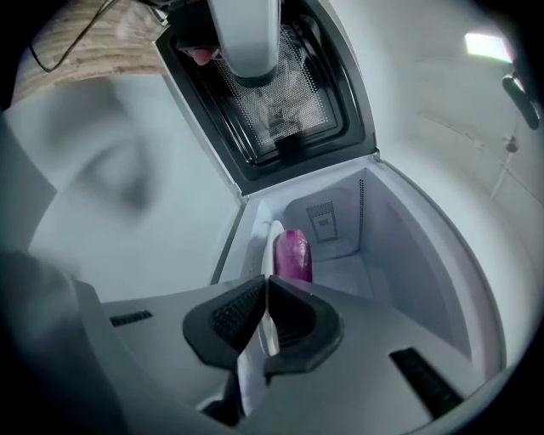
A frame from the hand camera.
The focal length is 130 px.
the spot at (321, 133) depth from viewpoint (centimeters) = 16
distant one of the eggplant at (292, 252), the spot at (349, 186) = spot at (349, 186)
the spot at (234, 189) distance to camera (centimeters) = 23
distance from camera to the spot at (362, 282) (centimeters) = 26
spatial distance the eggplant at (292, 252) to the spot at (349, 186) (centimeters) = 14
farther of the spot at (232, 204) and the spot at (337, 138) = spot at (232, 204)
